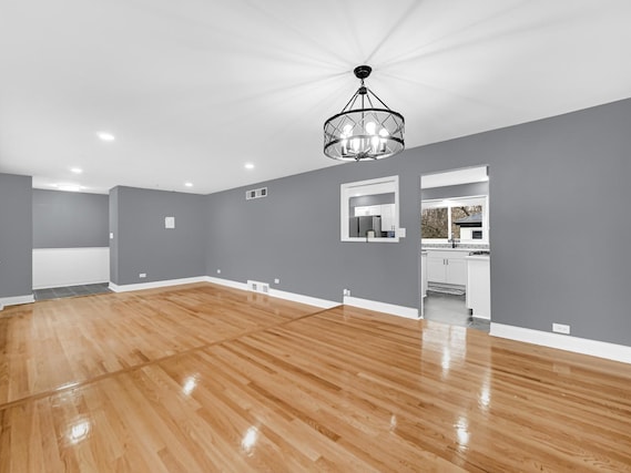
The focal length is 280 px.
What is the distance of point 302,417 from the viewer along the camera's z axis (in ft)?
6.45

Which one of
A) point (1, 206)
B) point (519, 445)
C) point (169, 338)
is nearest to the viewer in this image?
point (519, 445)

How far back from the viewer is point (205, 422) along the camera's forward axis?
75.1 inches

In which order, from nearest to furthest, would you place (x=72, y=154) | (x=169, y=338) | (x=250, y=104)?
(x=250, y=104) < (x=169, y=338) < (x=72, y=154)

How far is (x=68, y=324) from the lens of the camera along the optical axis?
4.34 meters

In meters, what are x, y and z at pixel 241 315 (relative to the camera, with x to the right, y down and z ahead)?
(-1.24, 1.32, 4.79)

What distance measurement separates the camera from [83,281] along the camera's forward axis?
7852 millimetres

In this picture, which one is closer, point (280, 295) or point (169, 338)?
point (169, 338)

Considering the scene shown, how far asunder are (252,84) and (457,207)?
6.23 m

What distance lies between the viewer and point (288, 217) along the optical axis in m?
5.92

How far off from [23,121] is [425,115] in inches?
172

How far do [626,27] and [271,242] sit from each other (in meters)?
5.61

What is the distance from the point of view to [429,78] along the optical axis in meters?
2.33

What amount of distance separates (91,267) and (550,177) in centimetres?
1014

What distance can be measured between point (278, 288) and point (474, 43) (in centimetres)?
521

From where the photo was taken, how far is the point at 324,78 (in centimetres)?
232

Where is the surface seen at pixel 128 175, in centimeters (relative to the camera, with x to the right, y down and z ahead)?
(-379, -124, 579)

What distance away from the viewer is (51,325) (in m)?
4.29

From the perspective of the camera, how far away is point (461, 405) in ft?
6.77

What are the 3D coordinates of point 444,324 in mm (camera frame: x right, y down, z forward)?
(1805, 1224, 3954)

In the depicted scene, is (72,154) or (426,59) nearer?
(426,59)

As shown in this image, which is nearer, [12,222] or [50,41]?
[50,41]

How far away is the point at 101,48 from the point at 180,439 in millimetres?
2602
